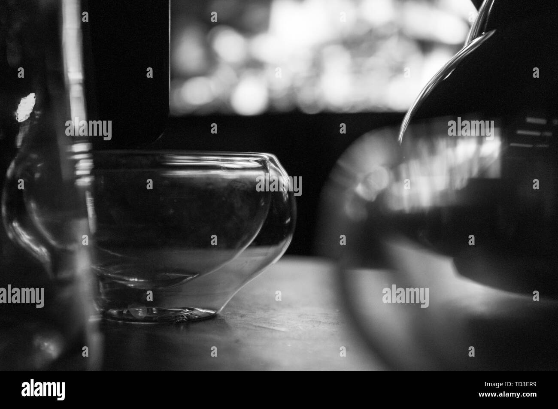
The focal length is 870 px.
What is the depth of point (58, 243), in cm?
25.3
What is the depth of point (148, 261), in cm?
25.1
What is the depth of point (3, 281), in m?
0.266
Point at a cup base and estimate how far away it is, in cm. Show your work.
Position in the image: (156, 314)
Edges: (102, 315), (216, 314)
Apparent span = √((216 - 102)² + (315 - 314)²) = 114 px
Real span ≈ 3.4 cm
Depth = focal length × real span / apparent span = 870 × 3.4 / 114 = 25.9 cm
